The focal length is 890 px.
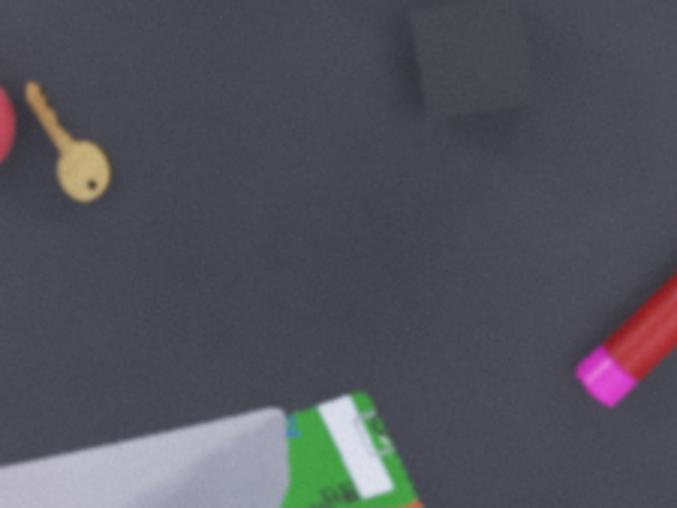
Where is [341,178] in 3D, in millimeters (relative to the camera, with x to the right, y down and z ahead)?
(1, -24, 280)

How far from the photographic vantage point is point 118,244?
29.8cm

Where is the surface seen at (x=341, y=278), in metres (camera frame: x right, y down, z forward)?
(0.001, 0.008, 0.287)

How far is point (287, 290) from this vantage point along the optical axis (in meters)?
0.291

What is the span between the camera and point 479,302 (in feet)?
0.921

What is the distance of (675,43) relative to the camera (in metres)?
0.252

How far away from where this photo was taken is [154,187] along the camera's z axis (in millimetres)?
291

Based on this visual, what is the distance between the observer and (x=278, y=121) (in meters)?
0.279

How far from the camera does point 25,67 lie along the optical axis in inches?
11.46

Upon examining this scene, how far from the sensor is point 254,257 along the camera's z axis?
0.290 m

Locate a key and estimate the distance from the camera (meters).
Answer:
(76, 154), 0.290 meters

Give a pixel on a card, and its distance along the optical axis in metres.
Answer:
(338, 485), 0.303 metres
